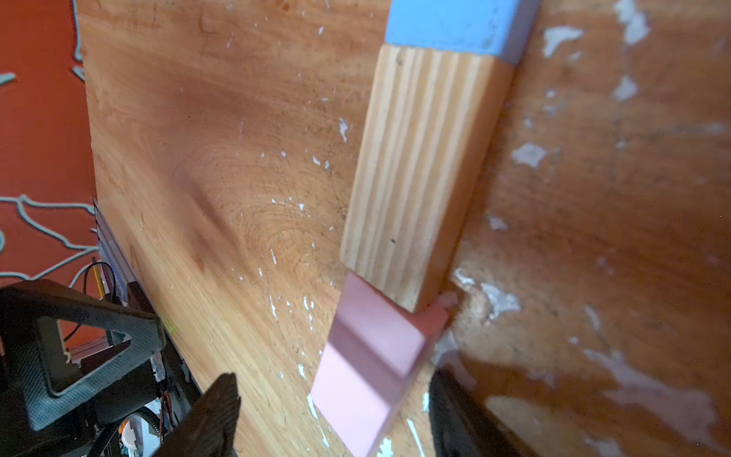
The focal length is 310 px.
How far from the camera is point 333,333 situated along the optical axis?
0.347 ft

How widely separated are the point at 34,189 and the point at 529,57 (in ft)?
2.013

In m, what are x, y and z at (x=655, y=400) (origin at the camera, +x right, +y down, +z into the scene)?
(0.059, 0.033, 0.072)

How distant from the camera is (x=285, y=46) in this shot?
11.9 cm

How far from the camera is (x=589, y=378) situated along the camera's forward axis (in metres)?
0.078

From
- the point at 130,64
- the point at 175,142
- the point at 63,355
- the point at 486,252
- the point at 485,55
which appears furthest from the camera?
the point at 130,64

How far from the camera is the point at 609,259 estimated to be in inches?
2.79

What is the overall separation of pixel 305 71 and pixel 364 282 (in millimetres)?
78

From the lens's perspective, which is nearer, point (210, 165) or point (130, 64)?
point (210, 165)

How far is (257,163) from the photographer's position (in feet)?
0.476

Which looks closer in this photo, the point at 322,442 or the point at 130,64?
the point at 322,442

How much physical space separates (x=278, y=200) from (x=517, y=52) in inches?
4.13

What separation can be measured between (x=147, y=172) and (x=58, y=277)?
0.404 meters

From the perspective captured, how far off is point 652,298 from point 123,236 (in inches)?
17.77

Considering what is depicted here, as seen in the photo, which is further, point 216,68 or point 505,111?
point 216,68

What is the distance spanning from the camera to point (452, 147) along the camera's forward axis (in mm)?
71

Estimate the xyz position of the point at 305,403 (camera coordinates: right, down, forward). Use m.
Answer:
(-0.031, 0.081, 0.156)

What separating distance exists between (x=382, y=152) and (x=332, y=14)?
0.181 feet

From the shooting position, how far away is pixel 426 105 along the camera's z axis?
2.86 inches

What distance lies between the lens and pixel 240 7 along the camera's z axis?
0.434 feet

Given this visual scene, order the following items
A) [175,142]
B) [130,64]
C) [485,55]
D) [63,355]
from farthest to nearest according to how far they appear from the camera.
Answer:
1. [130,64]
2. [175,142]
3. [63,355]
4. [485,55]

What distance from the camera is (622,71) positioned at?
0.211 ft

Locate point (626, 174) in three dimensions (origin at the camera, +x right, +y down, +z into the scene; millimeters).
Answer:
(52, -10, 67)
